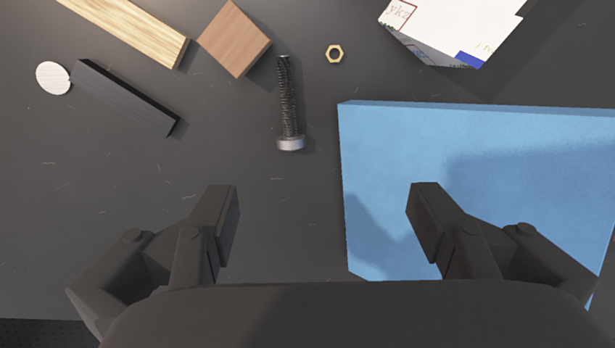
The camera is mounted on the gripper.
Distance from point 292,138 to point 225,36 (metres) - 0.070 meters
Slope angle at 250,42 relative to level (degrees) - 0°
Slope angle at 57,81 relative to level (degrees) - 0°
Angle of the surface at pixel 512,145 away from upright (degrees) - 43°
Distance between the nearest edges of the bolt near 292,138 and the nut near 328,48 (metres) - 0.021 meters
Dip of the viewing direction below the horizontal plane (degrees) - 68°
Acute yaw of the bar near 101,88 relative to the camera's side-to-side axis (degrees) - 36°
